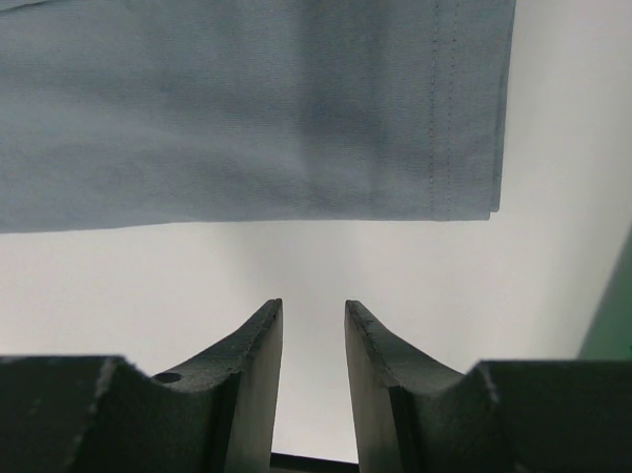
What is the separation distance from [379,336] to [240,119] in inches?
4.31

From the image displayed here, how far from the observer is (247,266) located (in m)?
0.230

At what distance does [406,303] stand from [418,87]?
12.1 centimetres

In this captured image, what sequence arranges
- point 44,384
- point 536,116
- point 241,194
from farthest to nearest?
point 241,194 > point 536,116 > point 44,384

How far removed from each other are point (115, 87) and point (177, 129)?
0.029 metres

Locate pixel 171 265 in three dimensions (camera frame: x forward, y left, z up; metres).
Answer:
(0.240, 0.084, -0.017)

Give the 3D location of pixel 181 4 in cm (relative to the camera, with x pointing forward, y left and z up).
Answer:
(14.3, 4.7, 8.1)

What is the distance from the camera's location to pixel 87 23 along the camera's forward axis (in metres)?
0.152

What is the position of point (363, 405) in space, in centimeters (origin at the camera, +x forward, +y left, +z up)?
(9.8, -1.1, -4.0)

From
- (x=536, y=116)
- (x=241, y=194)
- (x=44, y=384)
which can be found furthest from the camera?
(x=241, y=194)

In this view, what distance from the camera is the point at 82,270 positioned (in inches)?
10.17

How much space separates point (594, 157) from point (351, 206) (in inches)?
3.86

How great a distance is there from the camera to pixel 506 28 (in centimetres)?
13.2

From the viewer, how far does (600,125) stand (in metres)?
0.150

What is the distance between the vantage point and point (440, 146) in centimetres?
16.2

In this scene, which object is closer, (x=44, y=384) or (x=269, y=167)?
(x=44, y=384)

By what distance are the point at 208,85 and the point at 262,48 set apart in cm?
2.7

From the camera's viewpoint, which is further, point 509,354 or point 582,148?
point 509,354

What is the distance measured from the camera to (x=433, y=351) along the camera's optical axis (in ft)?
0.831

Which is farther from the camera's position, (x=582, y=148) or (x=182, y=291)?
(x=182, y=291)

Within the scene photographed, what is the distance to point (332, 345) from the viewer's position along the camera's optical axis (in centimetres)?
26.6

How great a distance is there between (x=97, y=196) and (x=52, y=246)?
0.066 meters

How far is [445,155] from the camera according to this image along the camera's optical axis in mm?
163
